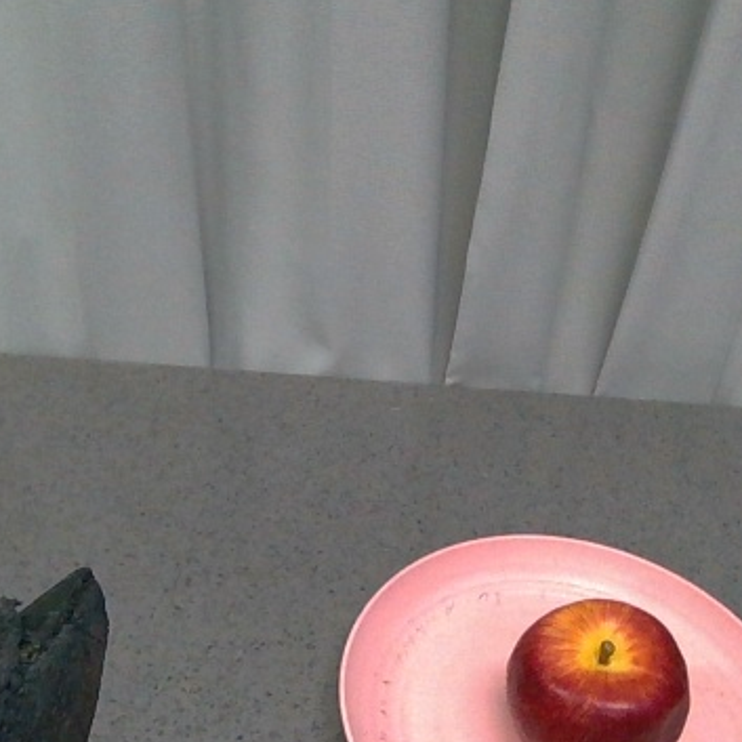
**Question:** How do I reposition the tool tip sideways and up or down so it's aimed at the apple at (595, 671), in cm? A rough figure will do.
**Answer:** right by 9 / down by 20

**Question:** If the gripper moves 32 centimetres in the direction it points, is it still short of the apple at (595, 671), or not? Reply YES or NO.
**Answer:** NO

